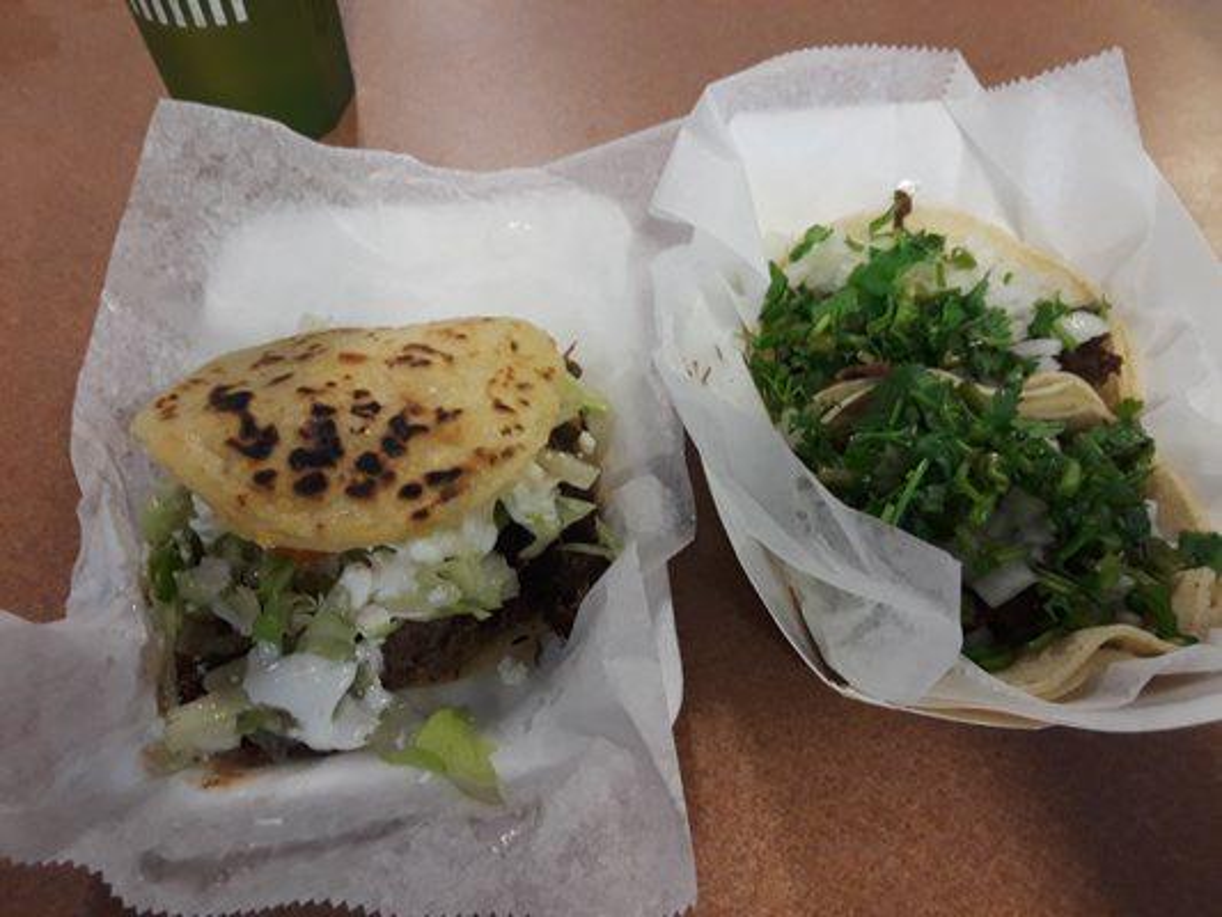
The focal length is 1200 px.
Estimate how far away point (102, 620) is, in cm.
30.3
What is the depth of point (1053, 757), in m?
0.325
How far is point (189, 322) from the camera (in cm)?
35.7
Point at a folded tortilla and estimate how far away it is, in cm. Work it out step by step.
Pixel: (358, 429)
Edge pixels: (157, 461), (560, 397)
Apparent size = sqrt((560 - 157)**2 + (461 - 397)**2) = 408 px
True size ~ 10.5 cm
Distance from the camera = focal length * true size / apparent size = 1200 * 10.5 / 408 = 30.9 cm
